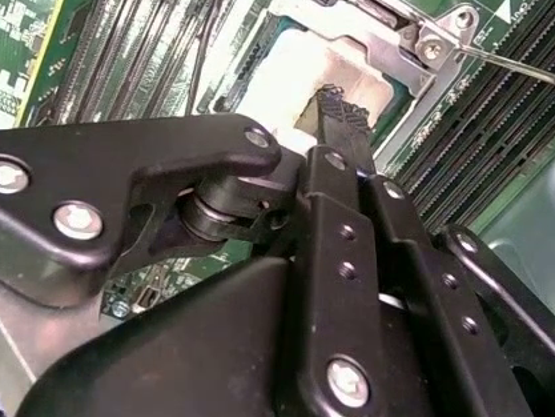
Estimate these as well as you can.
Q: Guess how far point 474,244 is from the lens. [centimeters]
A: about 12.1cm
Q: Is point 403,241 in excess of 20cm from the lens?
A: no
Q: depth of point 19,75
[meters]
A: about 0.180m
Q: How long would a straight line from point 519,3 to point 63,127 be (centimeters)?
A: about 14.3cm
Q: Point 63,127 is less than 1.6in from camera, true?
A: no
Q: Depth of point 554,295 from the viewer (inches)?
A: about 6.8in
